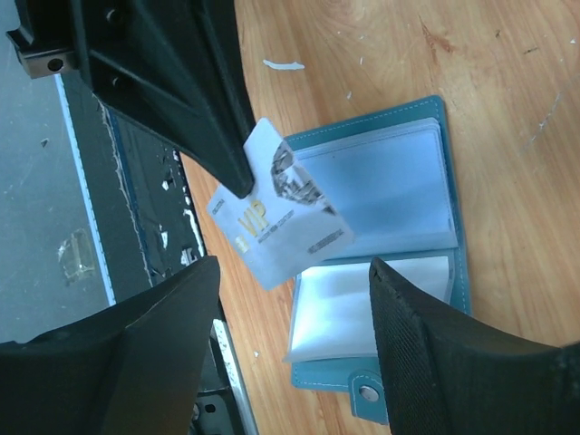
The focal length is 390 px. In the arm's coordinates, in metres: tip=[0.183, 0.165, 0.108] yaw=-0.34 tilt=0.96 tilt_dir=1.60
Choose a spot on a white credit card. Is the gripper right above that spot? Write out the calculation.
White credit card: at (285, 230)
Spot straight below the gripper: (300, 264)
Offset right in the image ≈ -0.004 m
Offset up in the image ≈ 0.014 m
Image right, in the arm's axes = (cos(yaw), sin(yaw)) = (cos(-0.34), sin(-0.34)) = (0.943, -0.333)
Image up, in the arm's axes = (-sin(yaw), cos(yaw)) = (0.333, 0.943)
Move = offset right * image right + offset up * image up = -0.004 * (0.943, -0.333) + 0.014 * (0.333, 0.943) = (0.001, 0.015) m
Target = tip + move = (0.183, 0.165) + (0.001, 0.015) = (0.184, 0.180) m
Length of the move = sqrt(0.001^2 + 0.015^2) = 0.015 m
Lined up (within 0.02 m)? 0.015 < 0.02, so yes
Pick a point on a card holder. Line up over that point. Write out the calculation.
Card holder: at (401, 213)
Spot straight below the gripper: (300, 264)
Offset right in the image ≈ 0.022 m
Offset up in the image ≈ 0.021 m
Image right, in the arm's axes = (cos(yaw), sin(yaw)) = (cos(-0.34), sin(-0.34)) = (0.943, -0.333)
Image up, in the arm's axes = (-sin(yaw), cos(yaw)) = (0.333, 0.943)
Move = offset right * image right + offset up * image up = 0.022 * (0.943, -0.333) + 0.021 * (0.333, 0.943) = (0.028, 0.012) m
Target = tip + move = (0.183, 0.165) + (0.028, 0.012) = (0.211, 0.177) m
Length of the move = sqrt(0.028^2 + 0.012^2) = 0.030 m
Lined up to begin with (within 0.02 m)? 0.030 >= 0.02, so no
